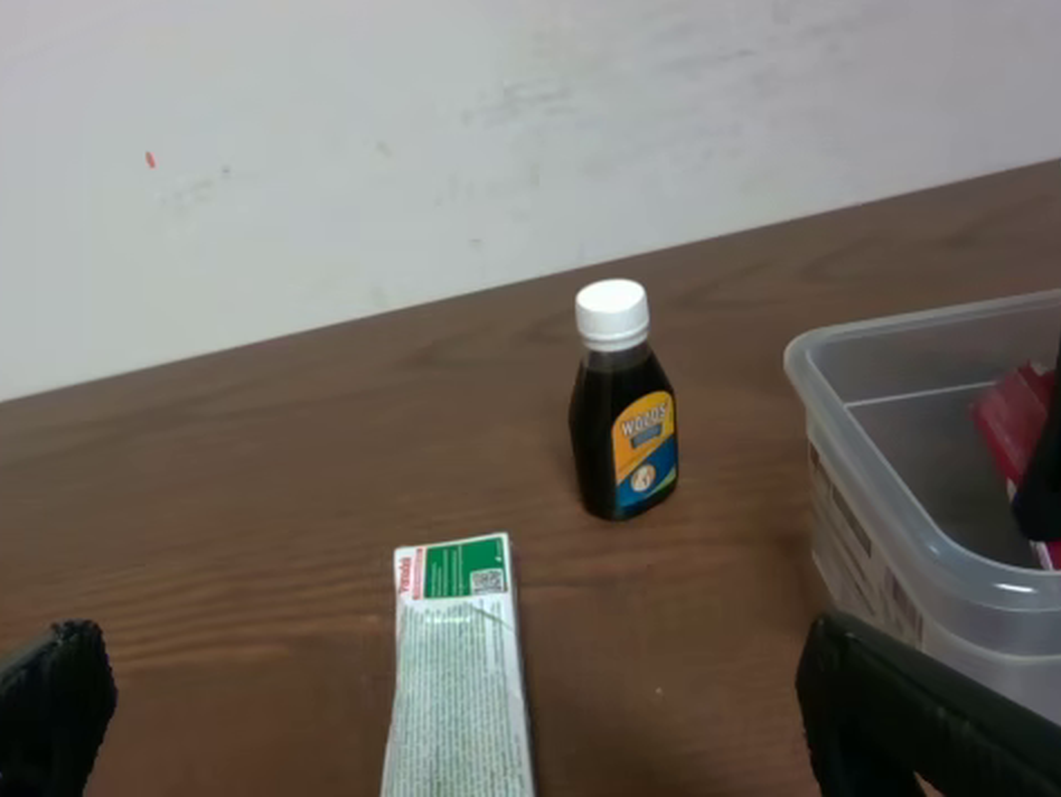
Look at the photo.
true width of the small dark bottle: 4.4cm
